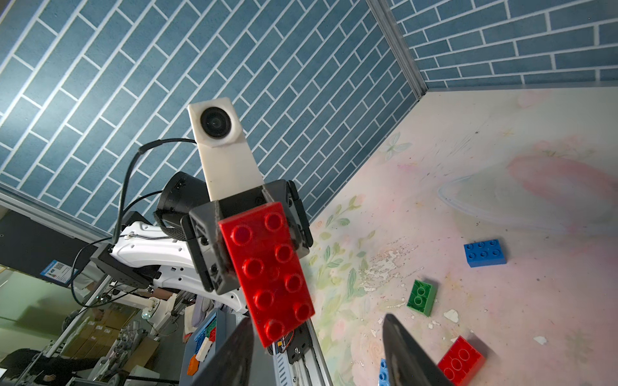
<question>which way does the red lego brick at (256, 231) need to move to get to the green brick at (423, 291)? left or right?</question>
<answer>right</answer>
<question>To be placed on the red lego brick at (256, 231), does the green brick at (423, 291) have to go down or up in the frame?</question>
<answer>up</answer>
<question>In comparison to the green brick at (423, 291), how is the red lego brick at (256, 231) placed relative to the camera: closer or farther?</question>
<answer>closer</answer>
